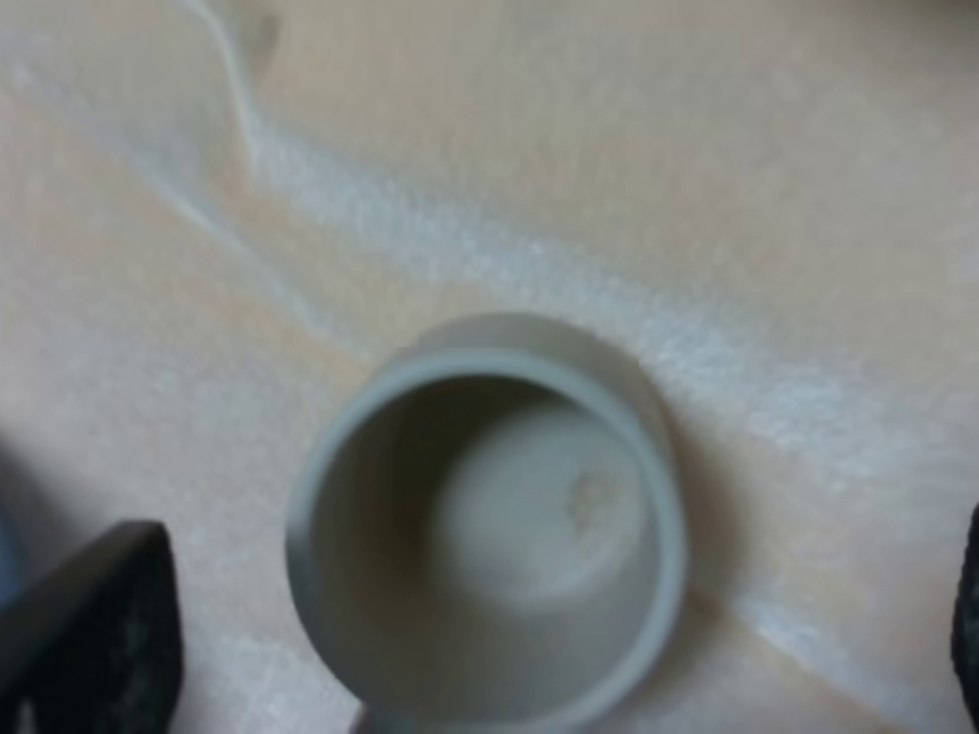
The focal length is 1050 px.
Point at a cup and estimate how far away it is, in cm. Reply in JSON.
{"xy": [487, 553], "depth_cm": 18.0}
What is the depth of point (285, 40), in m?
0.167
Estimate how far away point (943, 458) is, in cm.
17.4
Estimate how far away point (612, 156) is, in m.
0.167
